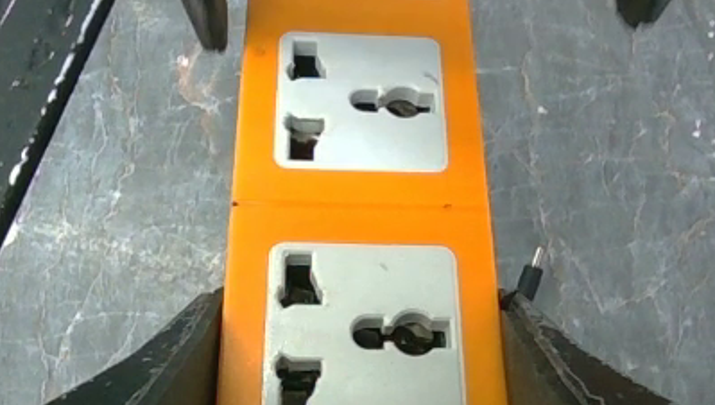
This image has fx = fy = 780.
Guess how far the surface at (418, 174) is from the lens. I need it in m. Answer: 0.147 metres
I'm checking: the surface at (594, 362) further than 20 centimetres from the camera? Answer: No
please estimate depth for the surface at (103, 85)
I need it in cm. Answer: 35.9 centimetres
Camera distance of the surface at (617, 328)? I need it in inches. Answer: 12.6 inches
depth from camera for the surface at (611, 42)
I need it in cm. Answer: 38.3 centimetres
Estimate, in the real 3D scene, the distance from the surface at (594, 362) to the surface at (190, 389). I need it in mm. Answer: 57 millimetres
